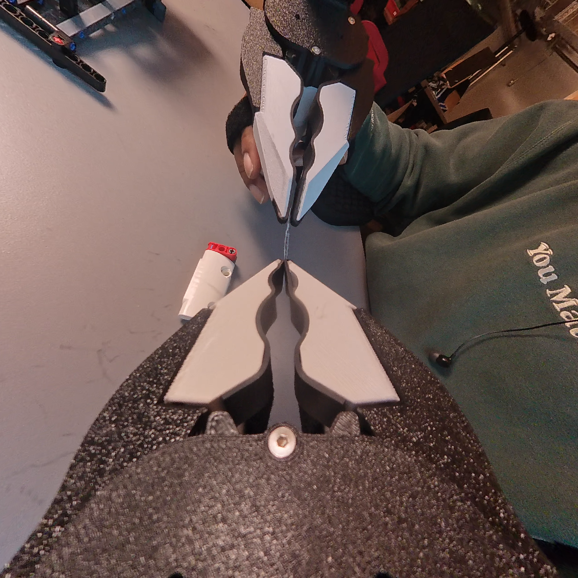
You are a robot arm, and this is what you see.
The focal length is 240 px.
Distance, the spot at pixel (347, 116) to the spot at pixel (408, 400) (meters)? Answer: 0.170m
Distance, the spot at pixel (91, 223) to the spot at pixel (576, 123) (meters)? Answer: 0.448m
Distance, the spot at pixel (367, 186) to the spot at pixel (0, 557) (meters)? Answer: 0.423m
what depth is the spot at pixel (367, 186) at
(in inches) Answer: 13.9in
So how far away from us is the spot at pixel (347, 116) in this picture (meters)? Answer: 0.158m
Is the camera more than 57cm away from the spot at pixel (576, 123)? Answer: no
